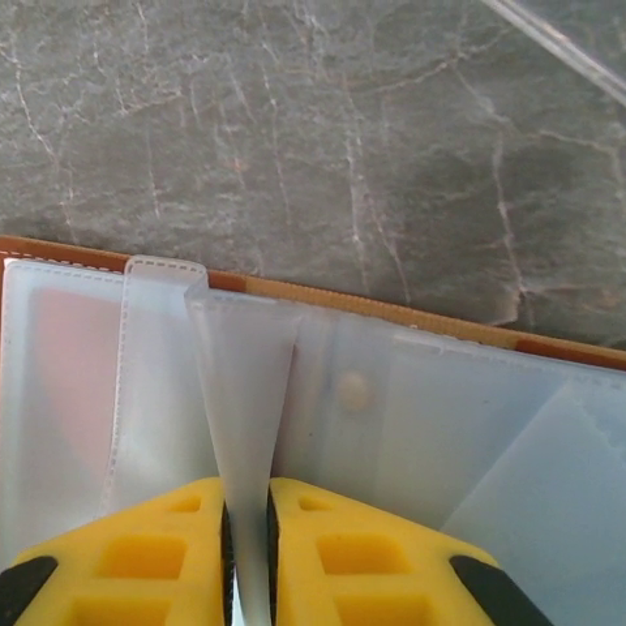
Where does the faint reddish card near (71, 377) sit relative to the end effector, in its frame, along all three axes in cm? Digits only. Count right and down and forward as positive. -3.8, -1.4, 2.0
